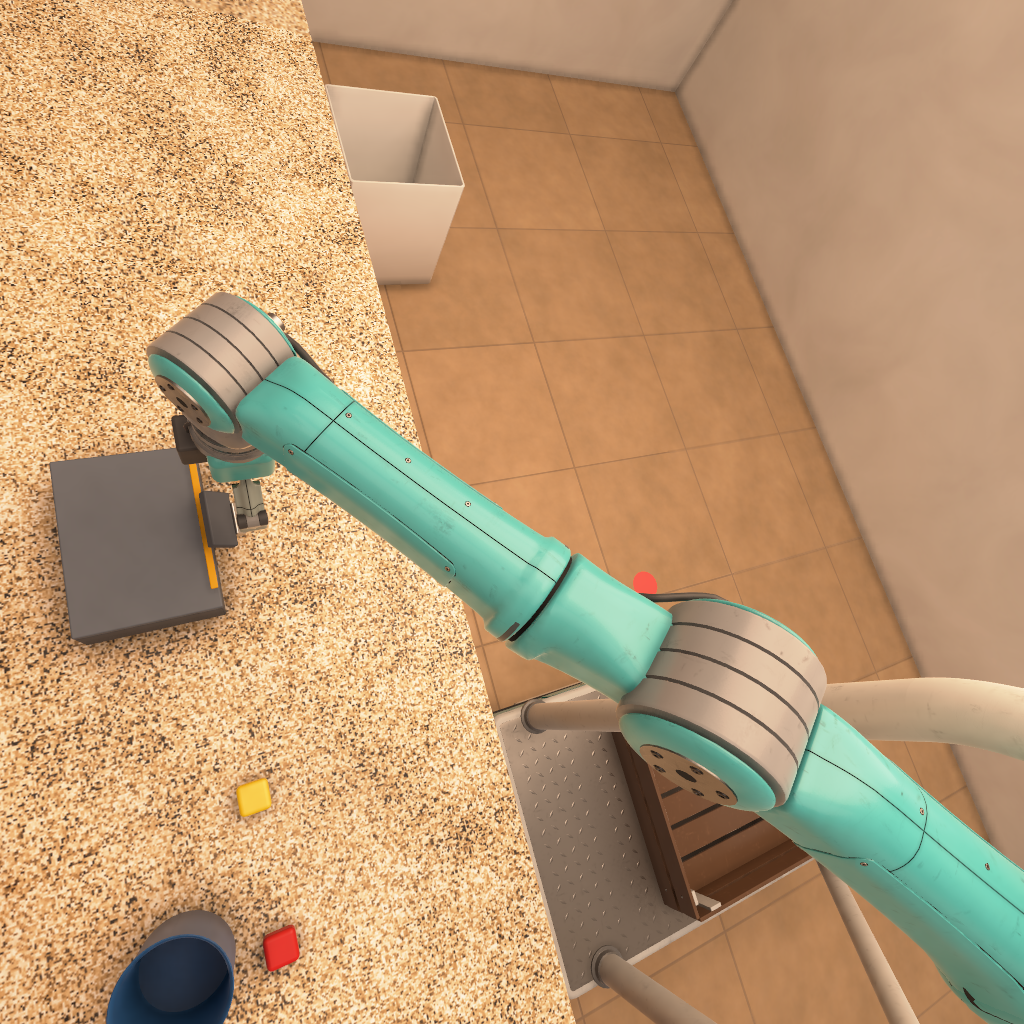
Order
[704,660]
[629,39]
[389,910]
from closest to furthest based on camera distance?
1. [704,660]
2. [389,910]
3. [629,39]

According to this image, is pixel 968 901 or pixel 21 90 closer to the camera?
pixel 968 901

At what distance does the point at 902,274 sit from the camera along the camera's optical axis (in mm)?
1990

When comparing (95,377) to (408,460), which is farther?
(95,377)

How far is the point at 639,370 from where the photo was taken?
214.4 cm

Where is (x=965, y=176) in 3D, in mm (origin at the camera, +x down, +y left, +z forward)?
(-982, -1327, 1786)

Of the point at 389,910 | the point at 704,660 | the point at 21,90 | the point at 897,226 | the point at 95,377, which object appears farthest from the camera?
the point at 897,226

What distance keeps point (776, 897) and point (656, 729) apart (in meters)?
1.800

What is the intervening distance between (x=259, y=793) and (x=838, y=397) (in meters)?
2.322

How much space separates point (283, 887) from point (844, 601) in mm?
2082

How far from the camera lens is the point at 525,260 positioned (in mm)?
2115

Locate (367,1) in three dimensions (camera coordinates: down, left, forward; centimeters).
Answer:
(-168.1, 47.6, 200.9)

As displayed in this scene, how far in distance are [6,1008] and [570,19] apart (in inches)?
114.97

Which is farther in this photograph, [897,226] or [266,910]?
[897,226]

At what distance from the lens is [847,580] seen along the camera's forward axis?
2.186m

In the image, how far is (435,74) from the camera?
7.338ft

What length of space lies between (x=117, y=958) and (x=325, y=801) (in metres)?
0.209

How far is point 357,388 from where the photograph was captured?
2.640 feet

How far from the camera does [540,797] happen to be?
1.339 meters

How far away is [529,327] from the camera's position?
6.664 ft

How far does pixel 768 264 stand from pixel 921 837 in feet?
8.242

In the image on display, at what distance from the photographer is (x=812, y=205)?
222.9cm

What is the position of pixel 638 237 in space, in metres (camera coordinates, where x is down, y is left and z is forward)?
(-1.058, -0.487, 2.351)
